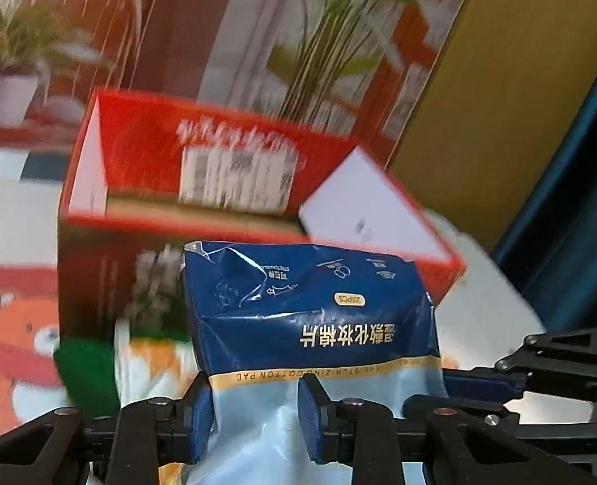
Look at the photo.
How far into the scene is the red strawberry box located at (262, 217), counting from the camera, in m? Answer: 0.515m.
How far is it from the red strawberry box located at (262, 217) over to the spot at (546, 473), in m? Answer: 0.468m.
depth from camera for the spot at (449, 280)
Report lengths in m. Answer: 0.340m.
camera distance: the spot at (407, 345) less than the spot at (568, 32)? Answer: Yes.
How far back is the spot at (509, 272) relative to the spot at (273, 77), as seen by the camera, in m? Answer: 0.139m.
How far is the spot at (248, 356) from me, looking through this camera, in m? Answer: 0.150m.
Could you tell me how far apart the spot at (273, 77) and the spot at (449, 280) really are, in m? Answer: 0.473m.
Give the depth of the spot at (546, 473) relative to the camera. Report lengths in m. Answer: 0.062m.
